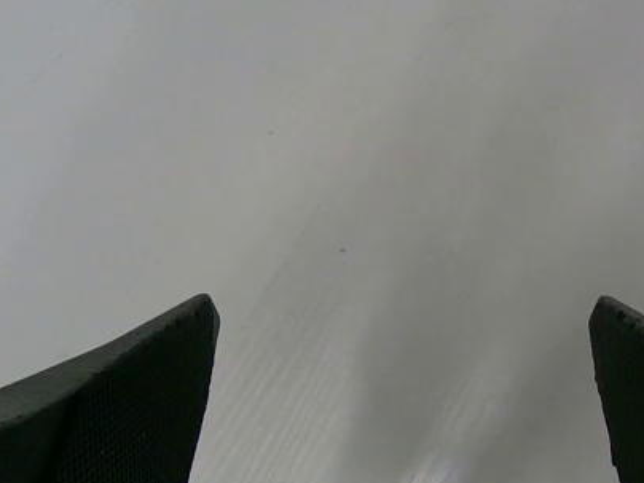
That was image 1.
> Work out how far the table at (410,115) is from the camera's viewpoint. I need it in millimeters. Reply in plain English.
304 mm.
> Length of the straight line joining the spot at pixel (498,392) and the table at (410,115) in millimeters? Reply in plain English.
That's roughly 140 mm.
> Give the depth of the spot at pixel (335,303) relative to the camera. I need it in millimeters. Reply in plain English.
Approximately 274 mm.
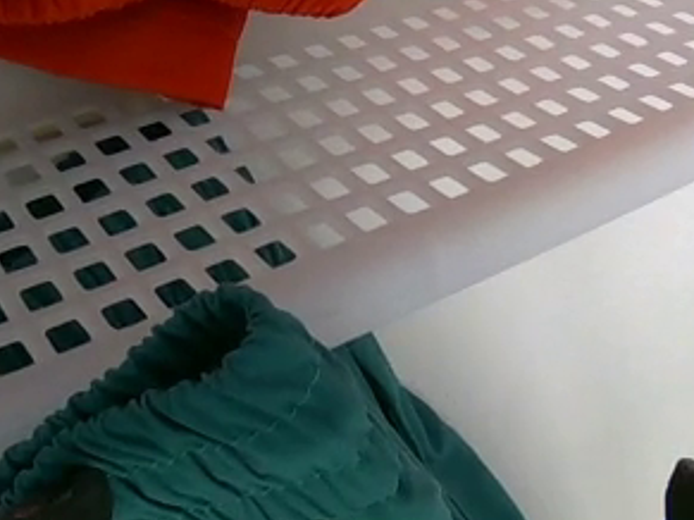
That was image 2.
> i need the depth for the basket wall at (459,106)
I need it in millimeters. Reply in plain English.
I'd estimate 235 mm.
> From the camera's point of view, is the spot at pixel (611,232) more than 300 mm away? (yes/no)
yes
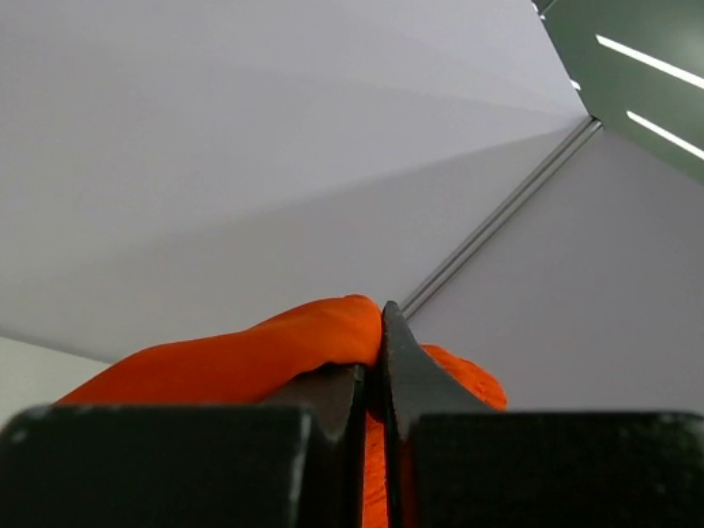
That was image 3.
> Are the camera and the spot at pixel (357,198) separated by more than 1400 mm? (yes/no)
no
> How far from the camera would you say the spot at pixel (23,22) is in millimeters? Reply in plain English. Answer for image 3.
Looks like 582 mm.
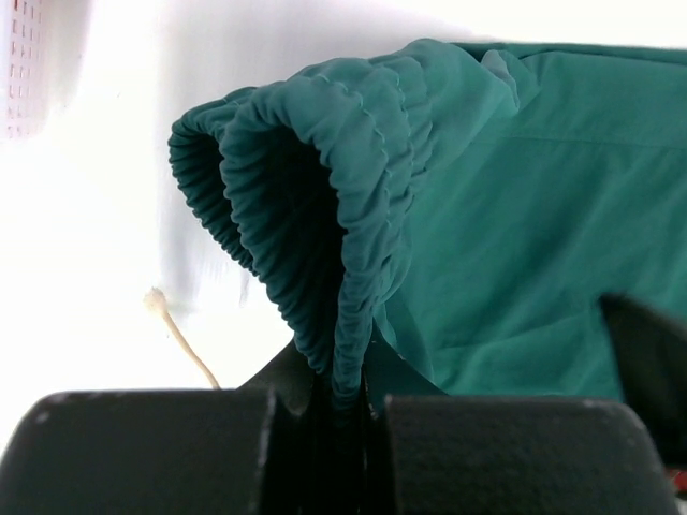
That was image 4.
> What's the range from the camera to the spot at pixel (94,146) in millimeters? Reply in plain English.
Approximately 274 mm.
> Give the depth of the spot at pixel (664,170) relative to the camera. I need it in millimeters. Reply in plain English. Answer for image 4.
The spot at pixel (664,170) sits about 309 mm away.
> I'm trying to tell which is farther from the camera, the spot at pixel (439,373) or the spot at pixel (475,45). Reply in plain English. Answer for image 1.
The spot at pixel (475,45) is further away.
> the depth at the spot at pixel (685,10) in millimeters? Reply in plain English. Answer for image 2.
That's 266 mm.
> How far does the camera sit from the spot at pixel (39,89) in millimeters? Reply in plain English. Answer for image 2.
Around 235 mm.
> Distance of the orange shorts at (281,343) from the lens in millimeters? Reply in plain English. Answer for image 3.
About 109 mm from the camera.
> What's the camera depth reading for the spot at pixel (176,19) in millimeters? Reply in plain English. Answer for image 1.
Approximately 377 mm.
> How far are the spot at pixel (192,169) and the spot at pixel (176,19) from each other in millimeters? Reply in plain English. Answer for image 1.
Roughly 104 mm.
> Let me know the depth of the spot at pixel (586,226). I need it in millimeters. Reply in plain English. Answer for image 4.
Roughly 309 mm.
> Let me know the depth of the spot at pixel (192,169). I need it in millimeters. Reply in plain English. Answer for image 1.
327 mm, roughly.
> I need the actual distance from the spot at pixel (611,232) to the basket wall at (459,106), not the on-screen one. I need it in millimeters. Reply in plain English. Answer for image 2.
Around 149 mm, point to point.
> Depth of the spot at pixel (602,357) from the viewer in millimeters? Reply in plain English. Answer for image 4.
I'd estimate 315 mm.
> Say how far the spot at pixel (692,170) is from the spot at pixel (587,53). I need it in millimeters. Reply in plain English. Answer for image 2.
Around 48 mm.
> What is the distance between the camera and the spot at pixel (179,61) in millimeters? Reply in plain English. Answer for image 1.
I'd say 362 mm.
